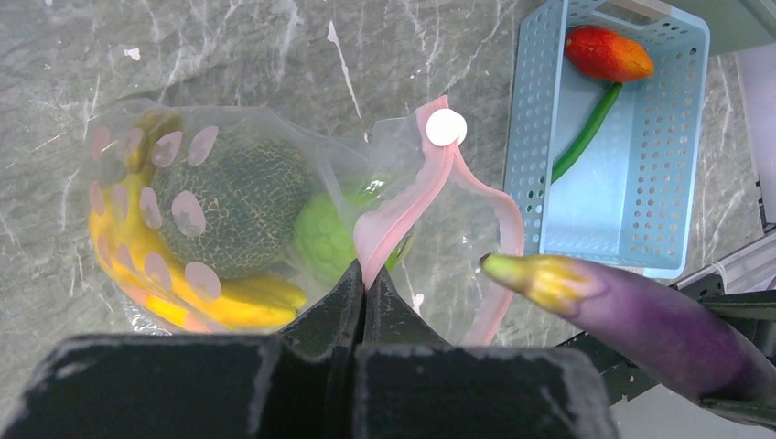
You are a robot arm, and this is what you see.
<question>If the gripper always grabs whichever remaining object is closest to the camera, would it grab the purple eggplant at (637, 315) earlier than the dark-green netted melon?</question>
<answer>Yes.</answer>
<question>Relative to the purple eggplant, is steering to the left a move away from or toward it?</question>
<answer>Away from.</answer>
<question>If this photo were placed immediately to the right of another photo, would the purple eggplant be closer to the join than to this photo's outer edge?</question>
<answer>No.</answer>
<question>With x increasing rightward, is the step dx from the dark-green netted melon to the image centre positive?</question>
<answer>Yes.</answer>
